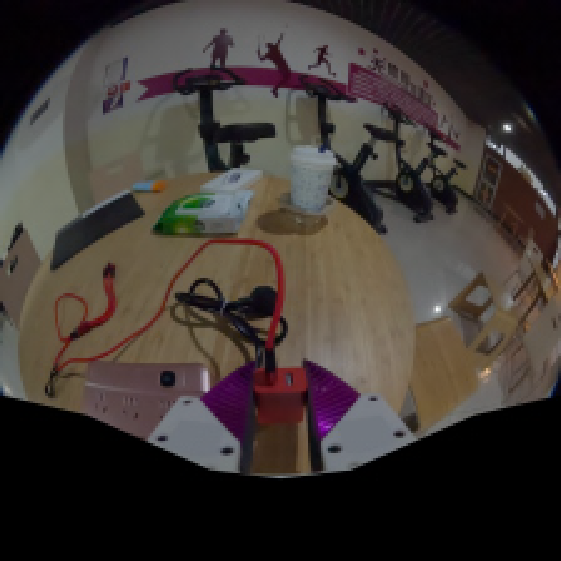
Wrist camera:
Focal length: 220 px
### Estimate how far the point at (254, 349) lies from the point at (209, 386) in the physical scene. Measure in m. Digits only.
0.075

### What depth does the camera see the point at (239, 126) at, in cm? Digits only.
78.6

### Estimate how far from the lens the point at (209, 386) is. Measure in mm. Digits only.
180

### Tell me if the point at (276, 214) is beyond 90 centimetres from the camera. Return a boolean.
False

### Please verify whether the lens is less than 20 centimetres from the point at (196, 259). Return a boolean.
False

